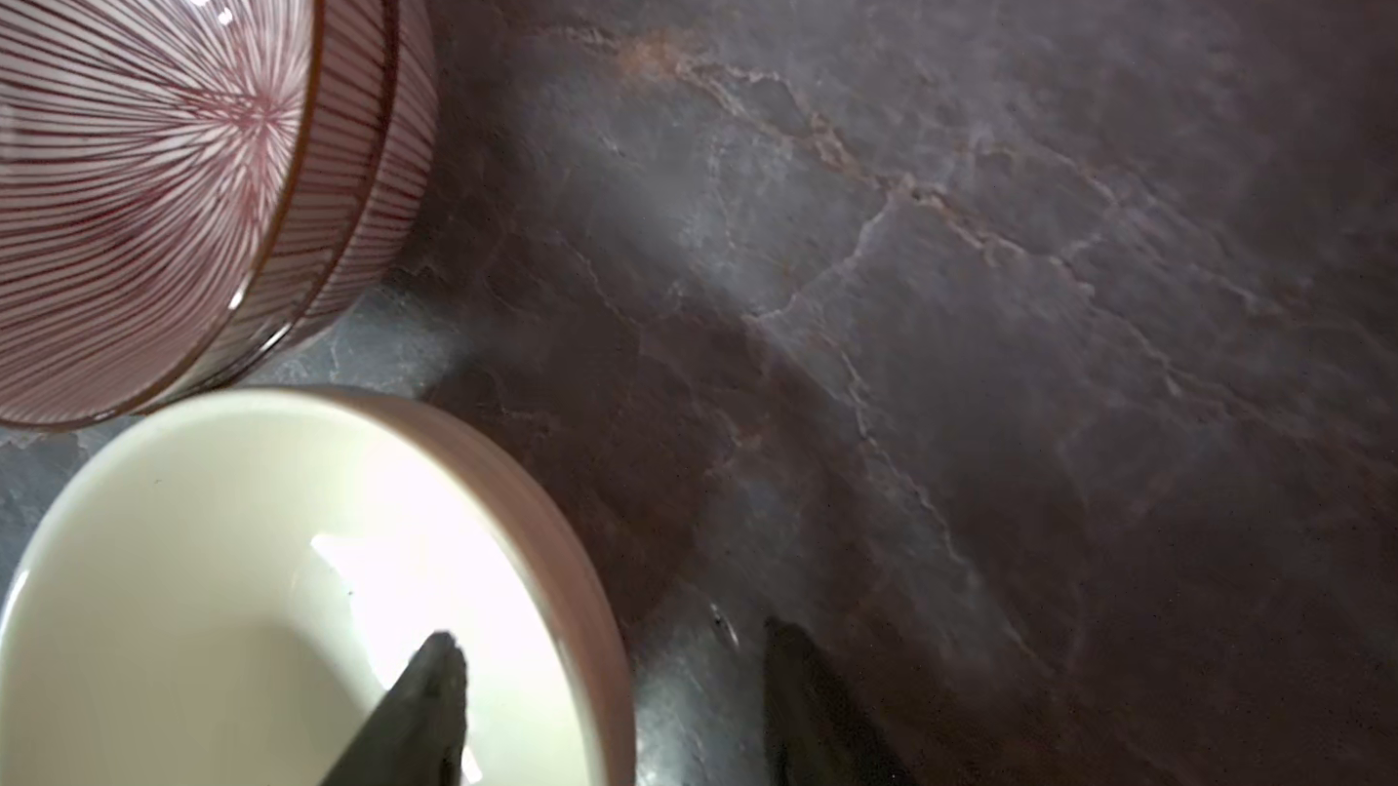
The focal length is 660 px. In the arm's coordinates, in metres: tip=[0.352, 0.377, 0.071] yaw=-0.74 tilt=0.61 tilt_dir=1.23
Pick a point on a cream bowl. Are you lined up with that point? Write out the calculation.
Cream bowl: at (254, 554)
Where the gripper would land if it went straight down: (607, 671)
Error right in the picture ≈ -0.080 m
Error up in the picture ≈ 0.004 m
Picture right, in the arm's axes = (cos(yaw), sin(yaw)) = (cos(-0.74), sin(-0.74)) = (0.738, -0.674)
Picture up, in the arm's axes = (-sin(yaw), cos(yaw)) = (0.674, 0.738)
Move = error right × picture right + error up × picture up = -0.080 × (0.738, -0.674) + 0.004 × (0.674, 0.738) = (-0.056, 0.057) m
Target = tip + move = (0.352, 0.377) + (-0.056, 0.057) = (0.296, 0.434) m
Length of the move = √((-0.056)² + 0.057²) = 0.080 m
Lined up (within 0.02 m)? 0.080 ≥ 0.02, so no
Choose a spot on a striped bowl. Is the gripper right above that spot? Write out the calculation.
Striped bowl: at (123, 37)
Where the gripper would land if it went straight down: (607, 671)
Error right in the picture ≈ -0.118 m
Error up in the picture ≈ 0.109 m
Picture right, in the arm's axes = (cos(yaw), sin(yaw)) = (cos(-0.74), sin(-0.74)) = (0.738, -0.674)
Picture up, in the arm's axes = (-sin(yaw), cos(yaw)) = (0.674, 0.738)
Move = error right × picture right + error up × picture up = -0.118 × (0.738, -0.674) + 0.109 × (0.674, 0.738) = (-0.014, 0.160) m
Target = tip + move = (0.352, 0.377) + (-0.014, 0.160) = (0.338, 0.537) m
Length of the move = √((-0.014)² + 0.160²) = 0.161 m
Lined up (within 0.02 m)? 0.161 ≥ 0.02, so no
